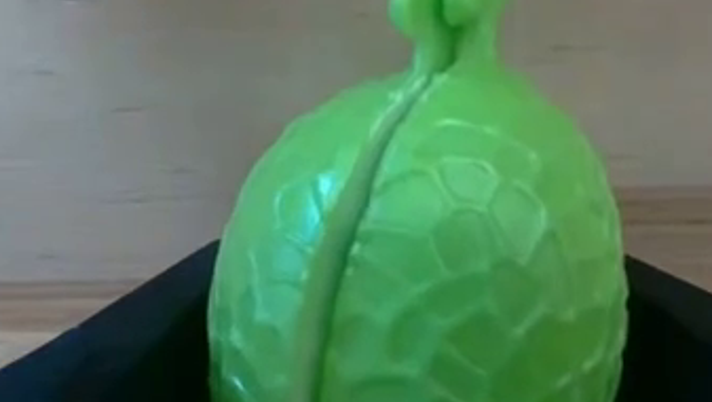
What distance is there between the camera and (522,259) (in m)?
0.070

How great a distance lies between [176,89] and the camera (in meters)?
0.108

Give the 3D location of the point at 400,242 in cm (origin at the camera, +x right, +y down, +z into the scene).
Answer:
(0.4, 0.4, 6.9)

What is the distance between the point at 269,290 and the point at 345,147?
0.057 feet

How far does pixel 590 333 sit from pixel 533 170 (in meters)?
0.018

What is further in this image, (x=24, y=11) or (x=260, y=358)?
(x=24, y=11)

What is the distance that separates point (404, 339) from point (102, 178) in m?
0.069

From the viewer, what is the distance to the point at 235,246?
0.079 m

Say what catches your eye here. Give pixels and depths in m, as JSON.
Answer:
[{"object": "bright green scaly fruit", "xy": [417, 329], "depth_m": 0.069}]

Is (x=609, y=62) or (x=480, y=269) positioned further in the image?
(x=609, y=62)

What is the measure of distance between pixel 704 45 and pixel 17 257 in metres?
0.121

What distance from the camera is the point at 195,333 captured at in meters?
0.083

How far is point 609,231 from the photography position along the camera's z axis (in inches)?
3.10

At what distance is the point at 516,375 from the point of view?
7.1cm

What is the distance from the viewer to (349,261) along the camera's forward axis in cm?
7.1

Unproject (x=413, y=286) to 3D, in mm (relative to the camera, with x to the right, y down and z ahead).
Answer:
(6, 8, 69)

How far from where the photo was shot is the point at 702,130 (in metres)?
0.108
